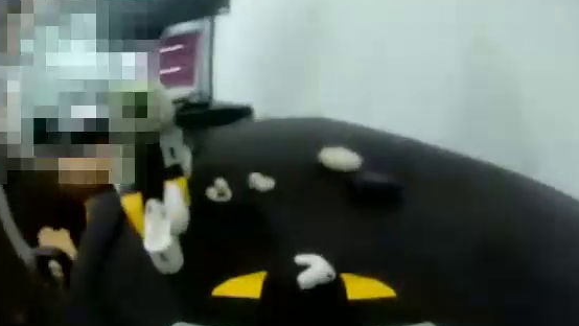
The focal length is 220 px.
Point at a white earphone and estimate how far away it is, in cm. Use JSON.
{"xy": [313, 270], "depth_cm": 12.4}
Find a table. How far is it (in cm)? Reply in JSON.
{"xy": [471, 246], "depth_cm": 14.5}
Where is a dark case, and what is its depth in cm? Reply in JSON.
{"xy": [375, 184], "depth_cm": 22.5}
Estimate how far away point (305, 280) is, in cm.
11.9
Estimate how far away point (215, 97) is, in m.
1.93
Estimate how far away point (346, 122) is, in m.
0.74
